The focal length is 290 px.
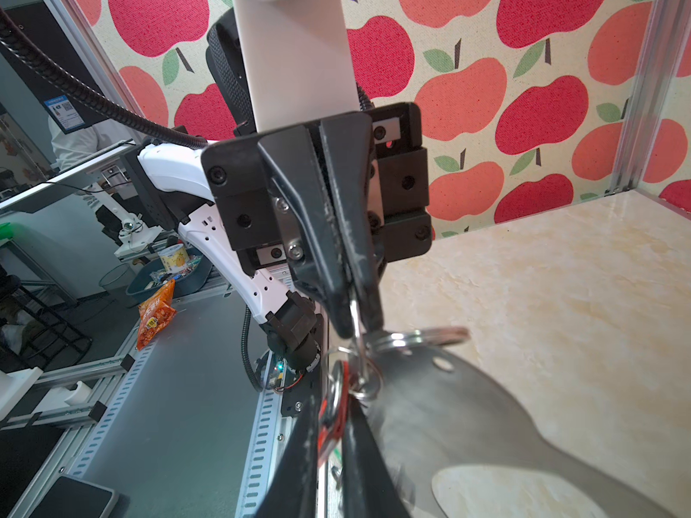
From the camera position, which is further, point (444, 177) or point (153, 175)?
point (444, 177)

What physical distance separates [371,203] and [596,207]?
0.76 meters

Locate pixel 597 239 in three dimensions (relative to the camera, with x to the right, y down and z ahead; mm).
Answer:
(493, -37, 599)

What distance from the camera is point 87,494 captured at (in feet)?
1.52

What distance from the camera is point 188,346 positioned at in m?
0.69

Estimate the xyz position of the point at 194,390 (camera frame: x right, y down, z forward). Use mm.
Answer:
(-310, 251, 587)

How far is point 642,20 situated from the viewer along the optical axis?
0.55 m

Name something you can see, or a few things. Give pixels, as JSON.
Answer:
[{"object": "red tag", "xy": [336, 417]}]

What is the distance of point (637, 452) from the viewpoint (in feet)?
1.18

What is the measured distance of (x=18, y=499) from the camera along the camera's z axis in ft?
1.69

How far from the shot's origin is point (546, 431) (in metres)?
0.40

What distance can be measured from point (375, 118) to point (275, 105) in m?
0.05

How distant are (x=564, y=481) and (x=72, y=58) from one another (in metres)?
1.06

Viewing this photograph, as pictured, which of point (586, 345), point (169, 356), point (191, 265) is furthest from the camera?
point (191, 265)

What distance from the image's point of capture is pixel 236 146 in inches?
4.56

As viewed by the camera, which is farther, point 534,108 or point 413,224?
point 534,108

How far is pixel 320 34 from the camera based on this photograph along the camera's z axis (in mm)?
117

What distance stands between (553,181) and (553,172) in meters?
0.03
